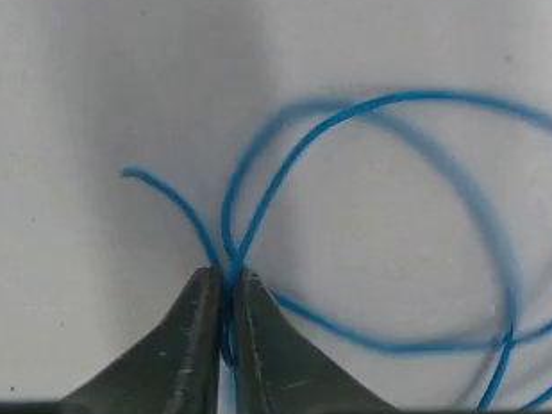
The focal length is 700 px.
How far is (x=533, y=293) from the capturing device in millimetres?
152

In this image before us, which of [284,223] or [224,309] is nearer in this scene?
[224,309]

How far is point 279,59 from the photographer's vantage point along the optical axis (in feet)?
0.467

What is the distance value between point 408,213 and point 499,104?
2.8 cm

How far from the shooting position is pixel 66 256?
152 millimetres

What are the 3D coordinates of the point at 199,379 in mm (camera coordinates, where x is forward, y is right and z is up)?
(89, -10, -22)

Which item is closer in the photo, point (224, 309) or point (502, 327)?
point (224, 309)

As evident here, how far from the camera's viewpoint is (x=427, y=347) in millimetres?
155

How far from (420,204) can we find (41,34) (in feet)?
0.284

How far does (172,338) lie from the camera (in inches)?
4.02

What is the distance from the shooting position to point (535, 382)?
0.512 ft

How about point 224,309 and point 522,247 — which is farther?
point 522,247

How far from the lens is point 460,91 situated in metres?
0.143

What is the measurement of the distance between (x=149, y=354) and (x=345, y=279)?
65 millimetres

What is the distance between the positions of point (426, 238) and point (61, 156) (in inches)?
3.13

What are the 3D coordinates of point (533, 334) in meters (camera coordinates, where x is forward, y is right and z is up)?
(0.154, 0.055, -0.028)

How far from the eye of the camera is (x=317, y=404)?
0.080 m

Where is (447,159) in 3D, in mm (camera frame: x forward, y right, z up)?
(146, 35, 10)

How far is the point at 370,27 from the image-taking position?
0.141 m

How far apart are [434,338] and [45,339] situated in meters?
0.087

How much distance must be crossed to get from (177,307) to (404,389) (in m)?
0.065
